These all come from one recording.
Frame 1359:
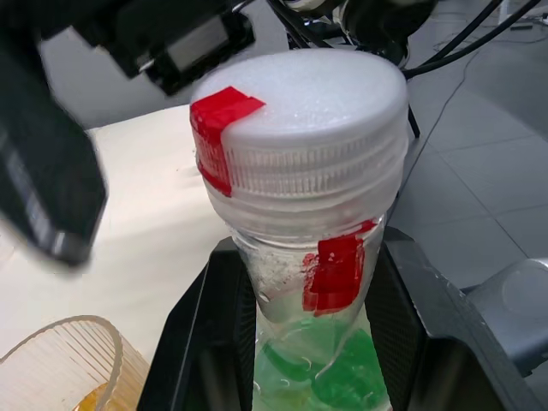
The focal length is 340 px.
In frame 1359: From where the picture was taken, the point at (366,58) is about 0.067 m away.
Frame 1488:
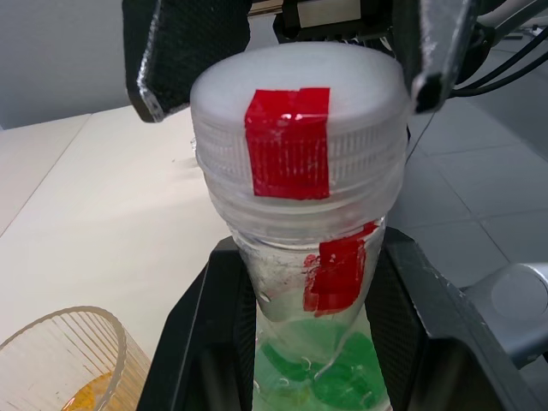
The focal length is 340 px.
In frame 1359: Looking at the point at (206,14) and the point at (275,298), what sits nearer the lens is the point at (275,298).
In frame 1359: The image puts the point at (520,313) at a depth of 0.320 m.
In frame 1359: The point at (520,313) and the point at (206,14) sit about 0.373 m from each other.
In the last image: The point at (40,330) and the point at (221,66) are 0.167 m apart.
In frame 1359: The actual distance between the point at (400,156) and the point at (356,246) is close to 0.017 m.
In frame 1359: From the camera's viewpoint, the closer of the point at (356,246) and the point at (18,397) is the point at (356,246).
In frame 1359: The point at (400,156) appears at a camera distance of 0.057 m.
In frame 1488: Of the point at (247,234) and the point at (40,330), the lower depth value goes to the point at (247,234).
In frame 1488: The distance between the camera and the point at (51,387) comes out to 0.164 m.
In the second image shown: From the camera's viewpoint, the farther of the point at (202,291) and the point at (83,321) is the point at (83,321).
